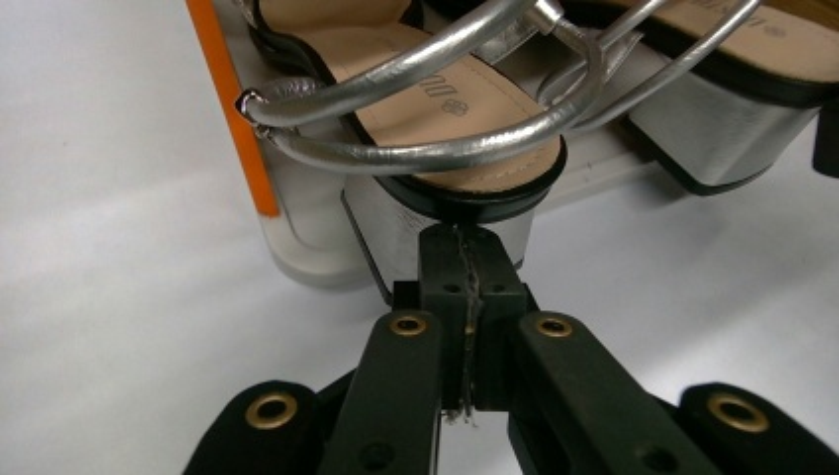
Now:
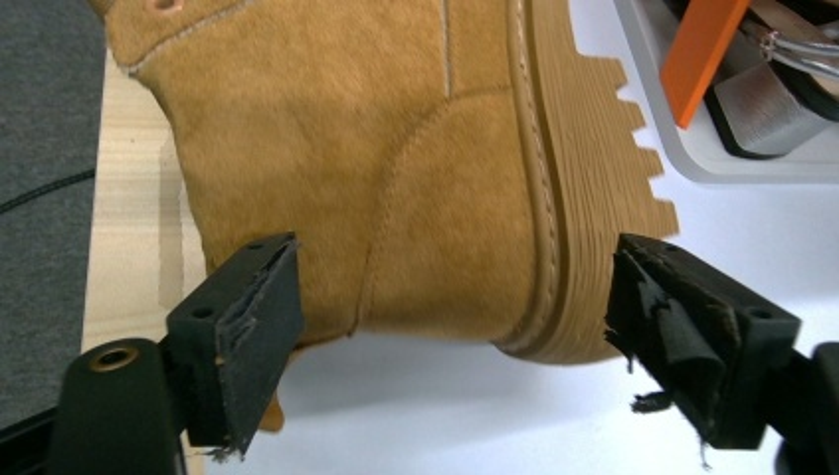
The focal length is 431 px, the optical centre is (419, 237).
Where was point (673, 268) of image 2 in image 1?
on the gripper
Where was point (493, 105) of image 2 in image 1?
out of view
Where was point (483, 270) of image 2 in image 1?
out of view
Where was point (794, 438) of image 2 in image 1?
on the gripper
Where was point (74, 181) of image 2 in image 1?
out of view
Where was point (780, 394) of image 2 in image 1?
on the gripper
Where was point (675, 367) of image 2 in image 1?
on the gripper
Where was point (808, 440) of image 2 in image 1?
on the gripper
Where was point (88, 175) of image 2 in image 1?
out of view
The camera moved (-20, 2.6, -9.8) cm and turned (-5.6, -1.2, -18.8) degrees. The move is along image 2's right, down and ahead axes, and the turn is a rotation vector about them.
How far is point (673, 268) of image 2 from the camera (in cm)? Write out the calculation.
Same point in image 1: it moves with the camera, so can't triangulate
Estimated depth ≈ 7.8 cm
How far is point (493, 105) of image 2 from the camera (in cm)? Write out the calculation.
Same point in image 1: out of view, so can't triangulate
Estimated depth ≈ 12.7 cm
